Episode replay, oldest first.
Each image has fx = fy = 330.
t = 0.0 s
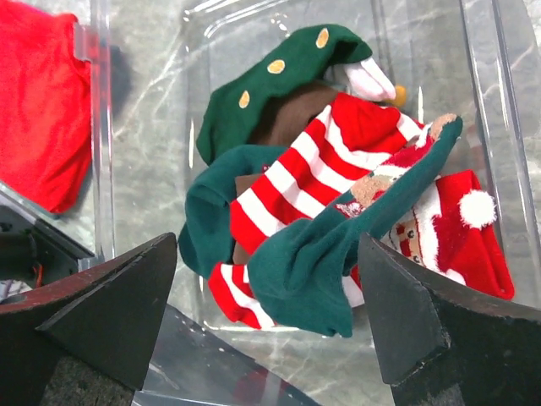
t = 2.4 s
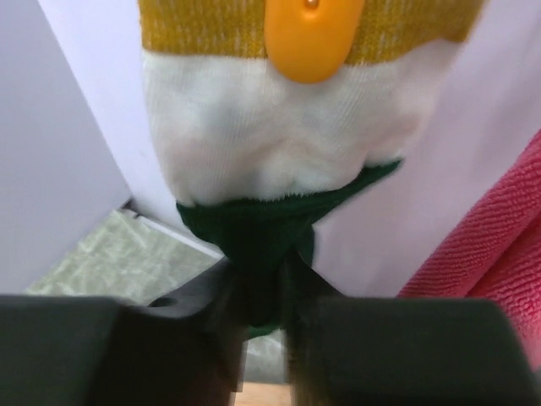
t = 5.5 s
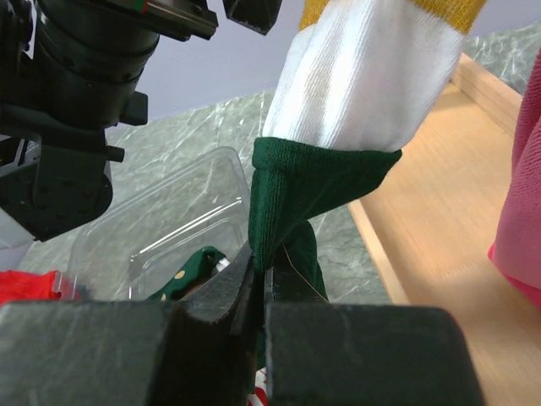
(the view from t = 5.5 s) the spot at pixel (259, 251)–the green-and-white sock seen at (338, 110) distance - 50 millimeters
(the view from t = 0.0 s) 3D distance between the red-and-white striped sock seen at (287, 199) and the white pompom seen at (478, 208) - 123 millimeters
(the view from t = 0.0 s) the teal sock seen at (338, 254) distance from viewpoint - 185 millimeters
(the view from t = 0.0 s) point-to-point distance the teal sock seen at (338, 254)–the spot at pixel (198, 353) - 233 millimeters
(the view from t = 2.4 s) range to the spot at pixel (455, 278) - 98 millimeters
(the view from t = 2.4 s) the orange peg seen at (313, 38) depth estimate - 65 millimeters
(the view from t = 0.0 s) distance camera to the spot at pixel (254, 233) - 254 millimeters
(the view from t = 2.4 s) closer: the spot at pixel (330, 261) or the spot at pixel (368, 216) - The spot at pixel (368, 216)
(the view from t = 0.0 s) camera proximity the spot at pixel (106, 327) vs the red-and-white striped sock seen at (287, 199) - The spot at pixel (106, 327)
